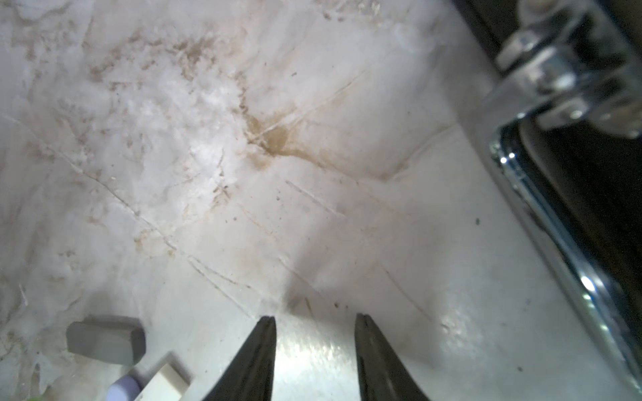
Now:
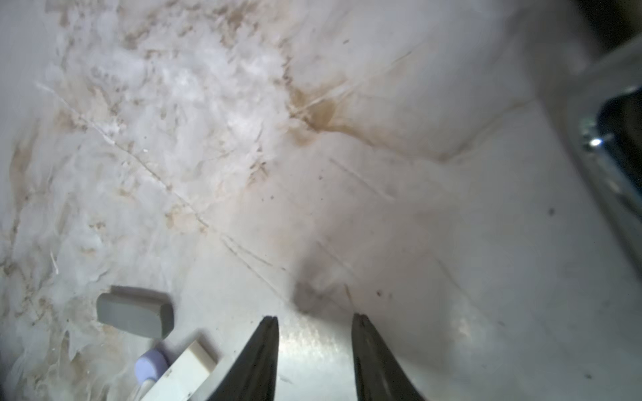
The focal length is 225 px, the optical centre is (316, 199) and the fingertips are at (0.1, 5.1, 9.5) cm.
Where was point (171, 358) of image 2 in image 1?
[143, 383]
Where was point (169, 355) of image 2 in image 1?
[141, 381]
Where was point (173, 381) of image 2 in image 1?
out of view
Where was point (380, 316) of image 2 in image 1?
[340, 326]
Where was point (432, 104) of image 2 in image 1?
[371, 129]
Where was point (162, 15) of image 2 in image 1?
[125, 50]
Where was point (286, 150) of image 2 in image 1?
[246, 173]
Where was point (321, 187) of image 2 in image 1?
[279, 207]
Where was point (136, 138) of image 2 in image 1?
[104, 166]
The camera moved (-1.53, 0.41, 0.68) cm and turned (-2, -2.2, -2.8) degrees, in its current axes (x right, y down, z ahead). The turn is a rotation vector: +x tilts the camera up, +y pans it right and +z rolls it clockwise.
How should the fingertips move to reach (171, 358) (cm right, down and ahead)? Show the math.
Match in image 1: (143, 383)
Lens distortion: small
Corrected for the turn = (143, 383) rotated by (2, 2.2, 2.8) degrees = (153, 357)
Shift in x = 153 − 171 = -18 px
Pixels from centre = 153 − 316 = -163 px
Depth = (focal length × move right − pixels from centre × move ahead) / shift = (225 × (-1.53) − (-163) × 0.68) / (-18) = (-344.25 − (-110.84)) / (-18) = -233.41 / (-18) = 13.0 cm
Right of the camera ≈ -8.4 cm
Down from the camera ≈ 8.6 cm
Offset = (right, down, depth) − fingertips = (-8.4, 8.6, 13.0) − (0.1, 5.1, 9.5) = (-8.5, 3.5, 3.5) cm
Between the fingers? no
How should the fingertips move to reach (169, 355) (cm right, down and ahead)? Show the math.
Match in image 1: (141, 381)
Lens distortion: small
Corrected for the turn = (141, 381) rotated by (2, 2.2, 2.8) degrees = (151, 355)
Shift in x = 151 − 169 = -18 px
Pixels from centre = 151 − 316 = -165 px
Depth = (focal length × move right − pixels from centre × move ahead) / shift = (225 × (-1.53) − (-165) × 0.68) / (-18) = (-344.25 − (-112.2)) / (-18) = -232.05 / (-18) = 12.9 cm
Right of the camera ≈ -8.5 cm
Down from the camera ≈ 8.4 cm
Offset = (right, down, depth) − fingertips = (-8.5, 8.4, 12.9) − (0.1, 5.1, 9.5) = (-8.6, 3.3, 3.4) cm
Between the fingers? no
